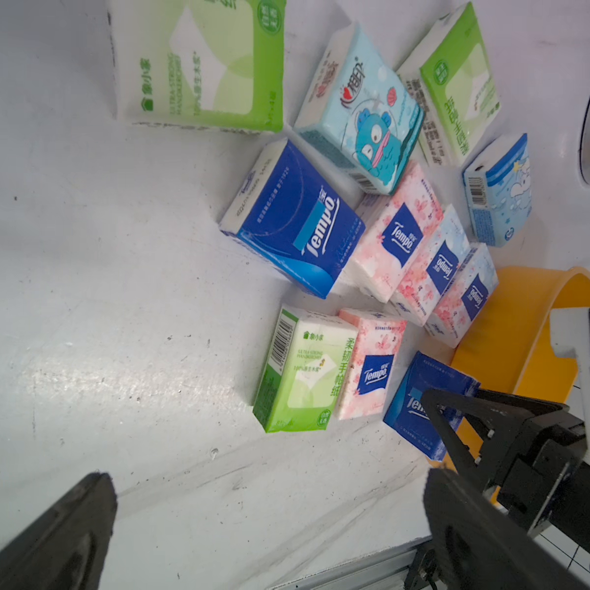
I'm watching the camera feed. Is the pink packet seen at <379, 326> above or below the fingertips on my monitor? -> The pink packet seen at <379, 326> appears above the fingertips in the camera image.
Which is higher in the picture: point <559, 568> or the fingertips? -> In the picture, the fingertips appear higher than point <559, 568>.
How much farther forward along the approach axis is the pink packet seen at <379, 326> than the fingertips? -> The pink packet seen at <379, 326> is 13 cm ahead.
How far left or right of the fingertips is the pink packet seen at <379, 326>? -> My estimate is 9 cm right.
